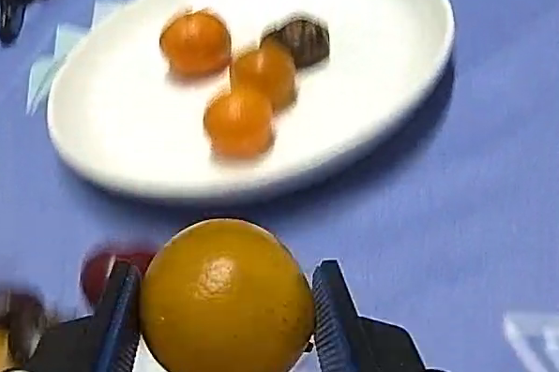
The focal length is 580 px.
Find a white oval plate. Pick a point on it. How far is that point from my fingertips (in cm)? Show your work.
Where the fingertips would meet: at (233, 290), depth ≈ 12.9 cm
White oval plate: at (128, 125), depth ≈ 36.6 cm
Forward = object depth - fingertip depth = 36.6 - 12.9 = 23.7 cm
Right of the fingertips ≈ -6.6 cm
Down from the fingertips ≈ -4.1 cm
Straight-line distance = sqrt(forward^2 + right^2 + down^2) = sqrt(23.7^2 + (-6.6)^2 + (-4.1)^2) = 24.9 cm
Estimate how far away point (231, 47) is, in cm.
37.5
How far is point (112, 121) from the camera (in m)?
0.370
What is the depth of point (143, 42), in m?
0.426
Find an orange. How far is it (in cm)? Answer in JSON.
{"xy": [226, 298], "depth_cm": 10.8}
